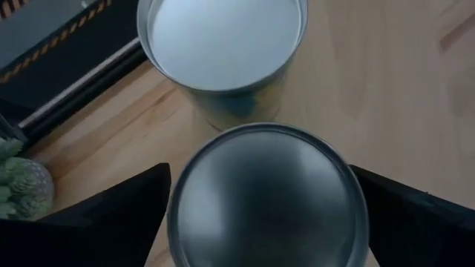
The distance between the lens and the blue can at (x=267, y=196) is 3.1 inches.
